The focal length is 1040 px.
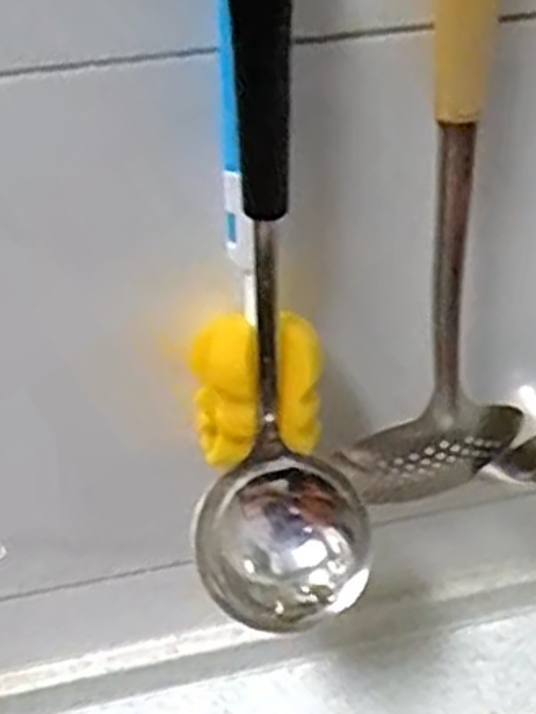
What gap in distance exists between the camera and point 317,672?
65.3 cm

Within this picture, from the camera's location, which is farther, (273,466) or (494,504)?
(494,504)

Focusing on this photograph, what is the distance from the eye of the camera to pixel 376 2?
41.3cm

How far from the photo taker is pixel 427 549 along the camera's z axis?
637 millimetres

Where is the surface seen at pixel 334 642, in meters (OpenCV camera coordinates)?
(0.043, 0.186, 0.665)

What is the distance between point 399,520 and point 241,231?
250 millimetres

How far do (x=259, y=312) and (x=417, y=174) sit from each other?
0.12 metres

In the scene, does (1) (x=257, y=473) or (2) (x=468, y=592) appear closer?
(1) (x=257, y=473)

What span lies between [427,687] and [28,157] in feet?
1.34

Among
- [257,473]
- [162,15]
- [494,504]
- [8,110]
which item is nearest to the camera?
[8,110]

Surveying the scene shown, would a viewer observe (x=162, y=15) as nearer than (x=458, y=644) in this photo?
Yes

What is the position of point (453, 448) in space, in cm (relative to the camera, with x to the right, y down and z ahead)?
(9.2, 4.5, 50.7)

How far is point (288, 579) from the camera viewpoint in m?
0.49

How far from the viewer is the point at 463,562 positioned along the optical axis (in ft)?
2.13

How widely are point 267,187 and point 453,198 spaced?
9.2 cm

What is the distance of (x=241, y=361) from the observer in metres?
0.46

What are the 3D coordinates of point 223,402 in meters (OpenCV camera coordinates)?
(-0.020, 0.021, 0.467)

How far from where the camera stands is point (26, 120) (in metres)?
0.41

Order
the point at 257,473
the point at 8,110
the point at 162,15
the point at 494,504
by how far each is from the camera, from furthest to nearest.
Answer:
the point at 494,504 > the point at 162,15 > the point at 257,473 > the point at 8,110

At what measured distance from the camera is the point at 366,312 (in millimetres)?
538

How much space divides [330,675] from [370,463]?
0.21m

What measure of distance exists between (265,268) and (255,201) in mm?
38

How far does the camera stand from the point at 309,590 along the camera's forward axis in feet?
1.61
